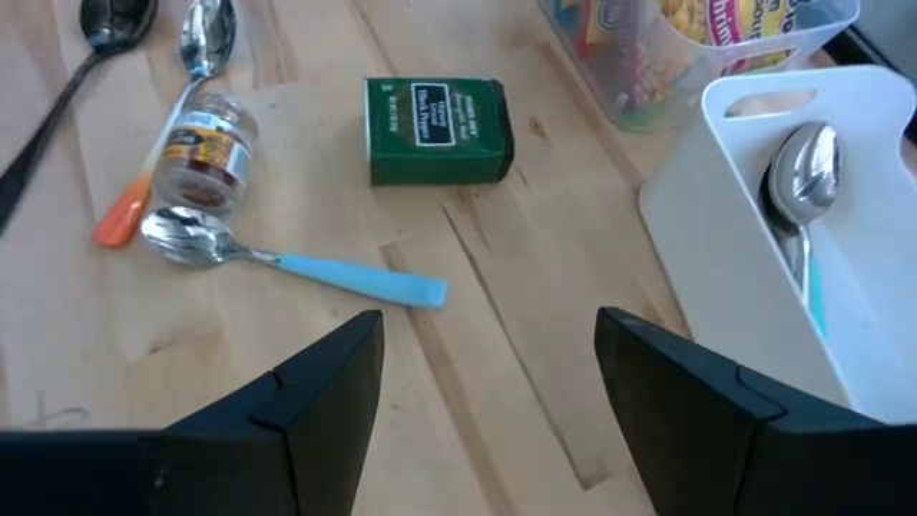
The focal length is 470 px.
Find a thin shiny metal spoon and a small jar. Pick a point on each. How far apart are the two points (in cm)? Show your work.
Thin shiny metal spoon: pixel (186, 234), depth ≈ 22.7 cm
Small jar: pixel (202, 179), depth ≈ 22.3 cm
Difference across the image ≈ 2.8 cm
Depth difference = 22.7 - 22.3 = 0.4 cm
Distance = sqrt(difference across the image^2 + depth difference^2) = sqrt(2.8^2 + 0.4^2) = 2.8 cm
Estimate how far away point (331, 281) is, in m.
0.239
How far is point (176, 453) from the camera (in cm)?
4.0
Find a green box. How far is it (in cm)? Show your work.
Position in the image: (437, 119)
Opposite edges: (367, 131), (510, 131)
Apparent span = 510 - 367 = 143 px
Actual span ≈ 7.9 cm
Distance from the camera = focal length * actual span / apparent span = 470 * 7.9 / 143 = 26.0 cm
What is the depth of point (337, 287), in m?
0.244
